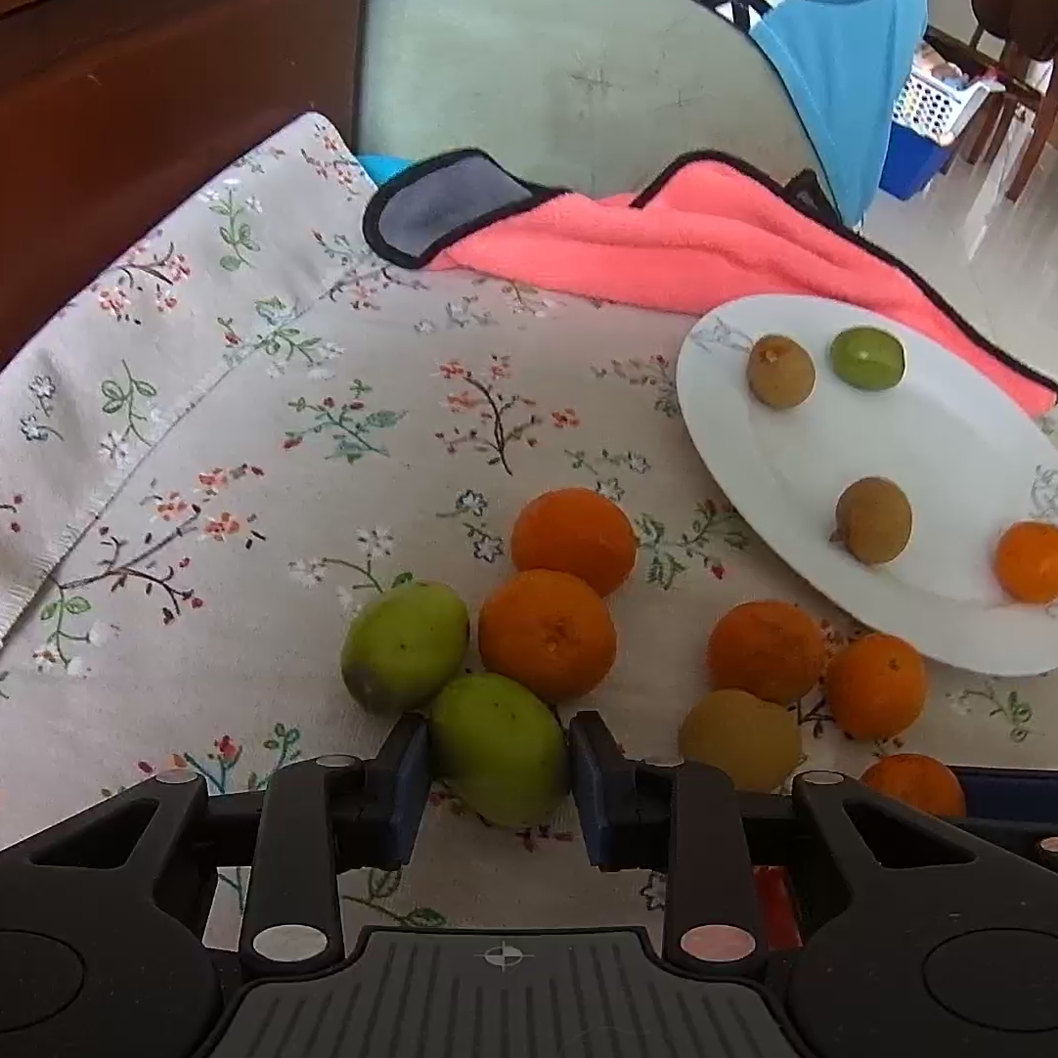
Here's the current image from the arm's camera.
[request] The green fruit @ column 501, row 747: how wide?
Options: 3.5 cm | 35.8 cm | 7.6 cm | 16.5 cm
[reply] 3.5 cm
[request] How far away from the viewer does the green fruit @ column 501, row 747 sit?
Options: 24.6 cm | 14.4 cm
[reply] 14.4 cm
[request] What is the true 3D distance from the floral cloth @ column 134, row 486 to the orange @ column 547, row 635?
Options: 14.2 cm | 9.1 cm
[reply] 14.2 cm
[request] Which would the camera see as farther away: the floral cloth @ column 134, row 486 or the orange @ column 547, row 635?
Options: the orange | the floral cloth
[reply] the floral cloth
